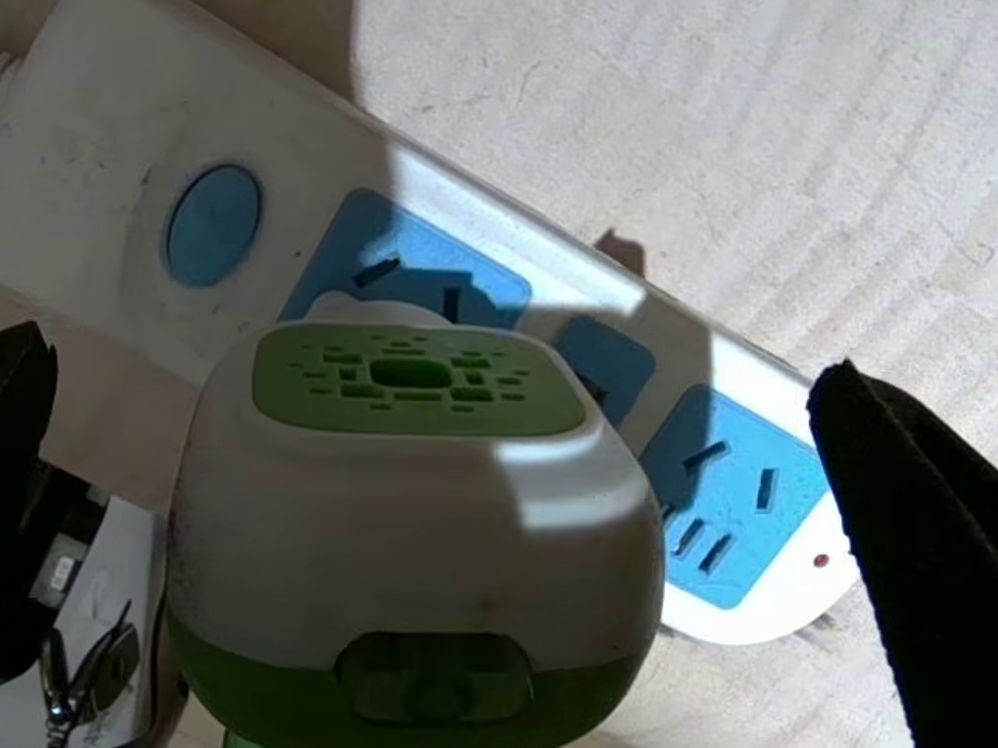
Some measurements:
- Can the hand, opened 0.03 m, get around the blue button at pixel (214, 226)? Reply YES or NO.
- YES
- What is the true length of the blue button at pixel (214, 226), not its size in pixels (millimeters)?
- about 21 mm
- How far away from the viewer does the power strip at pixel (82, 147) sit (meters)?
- about 0.158 m
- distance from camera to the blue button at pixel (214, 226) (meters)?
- about 0.161 m
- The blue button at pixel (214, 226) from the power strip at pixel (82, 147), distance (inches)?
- about 0.9 in
